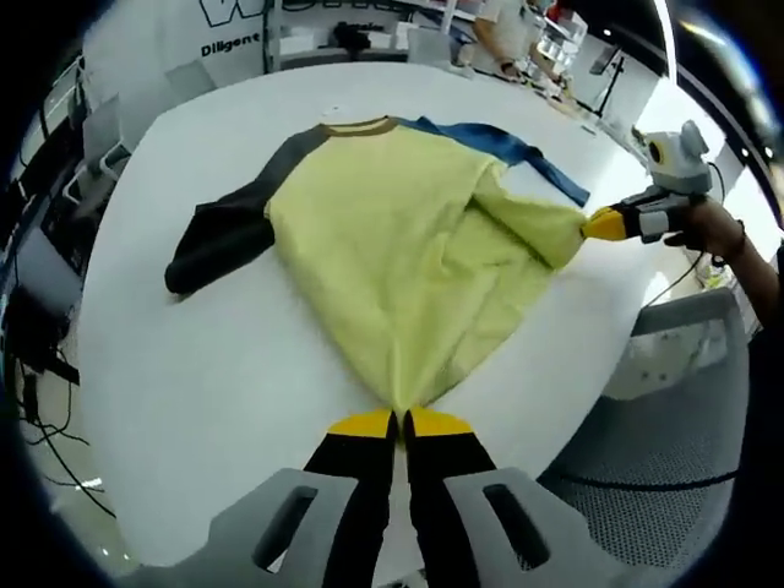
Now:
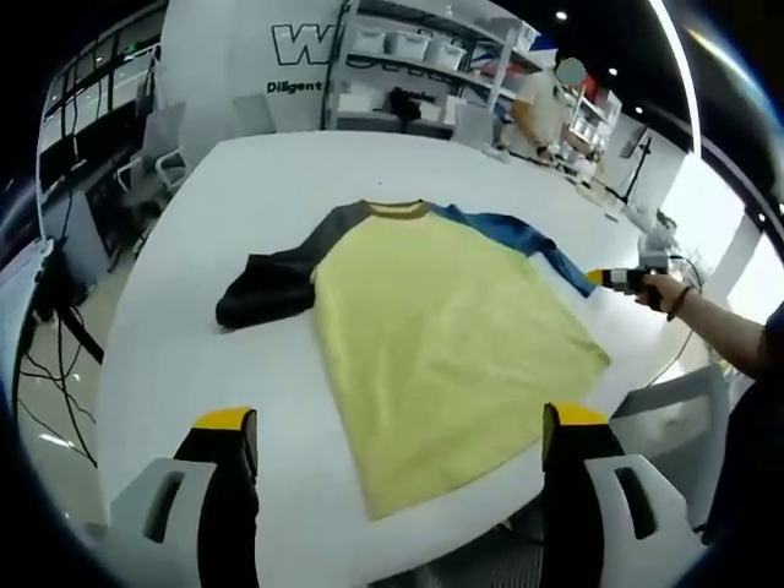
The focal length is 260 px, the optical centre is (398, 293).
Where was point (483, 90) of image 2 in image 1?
[435, 13]
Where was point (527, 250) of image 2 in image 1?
[511, 159]
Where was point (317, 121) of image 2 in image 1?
[260, 70]
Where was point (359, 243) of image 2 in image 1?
[320, 165]
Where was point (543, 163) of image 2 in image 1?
[509, 79]
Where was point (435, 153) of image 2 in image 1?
[392, 74]
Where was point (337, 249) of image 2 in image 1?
[295, 176]
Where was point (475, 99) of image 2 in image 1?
[428, 23]
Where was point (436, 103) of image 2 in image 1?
[386, 31]
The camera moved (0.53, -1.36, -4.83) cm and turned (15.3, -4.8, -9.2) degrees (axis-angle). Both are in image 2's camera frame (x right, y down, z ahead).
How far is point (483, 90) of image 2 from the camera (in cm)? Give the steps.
Match in image 1: (435, 13)
Lens distortion: too large to triangulate
Depth ≈ 230.0 cm
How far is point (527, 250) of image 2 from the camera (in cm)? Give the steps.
Match in image 1: (511, 159)
Lens distortion: too large to triangulate
Depth ≈ 44.4 cm
